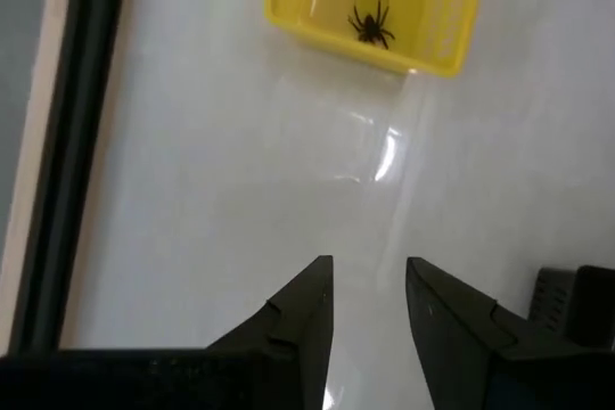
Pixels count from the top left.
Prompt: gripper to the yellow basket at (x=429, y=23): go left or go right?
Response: From what I can see, right.

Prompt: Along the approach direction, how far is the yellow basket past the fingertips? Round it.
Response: 7 inches from the fingertips.

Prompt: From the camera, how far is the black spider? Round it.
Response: It's 10 inches away.

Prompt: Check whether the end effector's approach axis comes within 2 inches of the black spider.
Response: No

